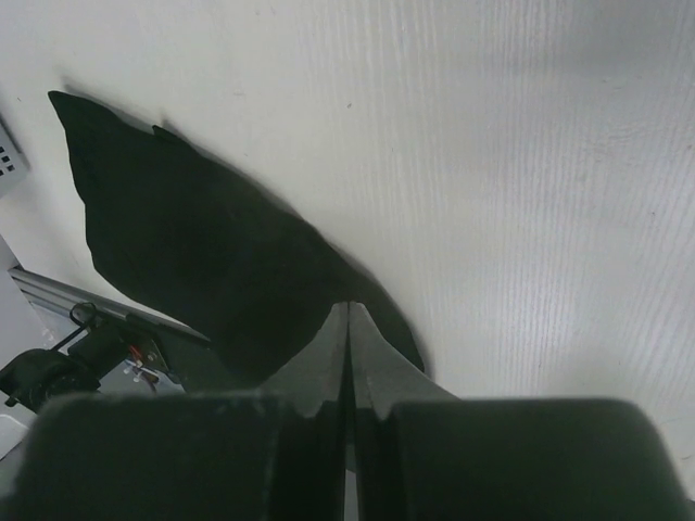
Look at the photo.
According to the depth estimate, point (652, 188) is 19 cm from the camera.
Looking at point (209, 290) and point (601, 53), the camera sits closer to point (601, 53).
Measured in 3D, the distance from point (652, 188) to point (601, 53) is 6 cm.
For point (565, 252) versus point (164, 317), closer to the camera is point (565, 252).
